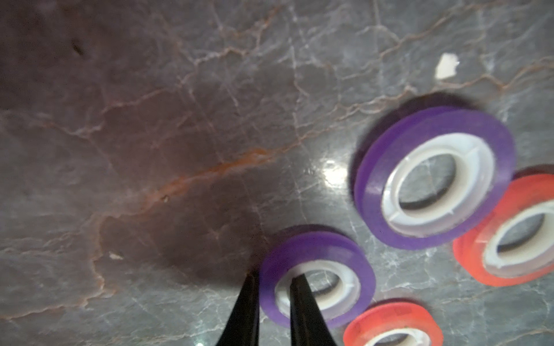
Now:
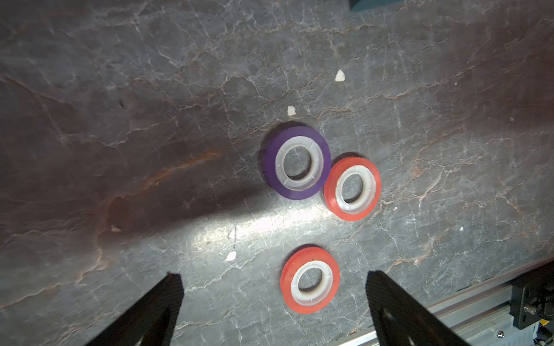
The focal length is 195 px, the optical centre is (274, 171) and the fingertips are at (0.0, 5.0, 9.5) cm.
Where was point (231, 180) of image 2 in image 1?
[290, 203]
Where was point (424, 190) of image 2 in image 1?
out of view
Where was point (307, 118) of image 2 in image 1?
[479, 87]
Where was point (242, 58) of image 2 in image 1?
out of view
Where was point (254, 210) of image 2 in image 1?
[324, 255]
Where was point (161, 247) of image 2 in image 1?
[180, 282]
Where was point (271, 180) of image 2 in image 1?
[367, 209]
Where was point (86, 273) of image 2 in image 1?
[90, 299]
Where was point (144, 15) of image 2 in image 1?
out of view
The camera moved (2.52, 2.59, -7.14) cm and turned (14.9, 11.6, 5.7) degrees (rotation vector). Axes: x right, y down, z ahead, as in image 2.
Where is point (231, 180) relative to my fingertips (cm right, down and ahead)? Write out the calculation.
Match in image 1: (290, 203)
Lens distortion: small
Without the rotation = (290, 203) rotated by (-14.9, -11.6, -5.7) degrees = (256, 259)
Parallax in y = 259 − 180 = 79 px
Pixels from centre = 259 − 171 = 88 px
Depth = (focal length × move down − pixels from centre × move ahead) / parallax = (195 × 2.59 − 88 × (-7.14)) / 79 = (505.05 − (-628.32)) / 79 = 1133.37 / 79 = 14.3 cm
Right of the camera = (x − centre x) × depth / focal length = (231 − 274) × 14.3 / 195 = -3.2 cm
Down from the camera = (y − centre y) × depth / focal length = (180 − 171) × 14.3 / 195 = 0.7 cm
Offset = (right, down, depth) − fingertips = (-3.2, 0.7, 14.3) − (0.0, 5.0, 9.5) = (-3.2, -4.3, 4.8) cm
Would closing now pinch that exact spot? no
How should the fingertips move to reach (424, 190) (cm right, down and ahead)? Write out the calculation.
Match in image 1: out of view, so can't triangulate
Depth by eye ≈ 19.6 cm
Right of the camera ≈ 15.2 cm
Down from the camera ≈ 1.8 cm
Offset = (right, down, depth) − fingertips = (15.2, 1.8, 19.6) − (0.0, 5.0, 9.5) = (15.2, -3.2, 10.1) cm
Would closing now pinch that exact spot? no
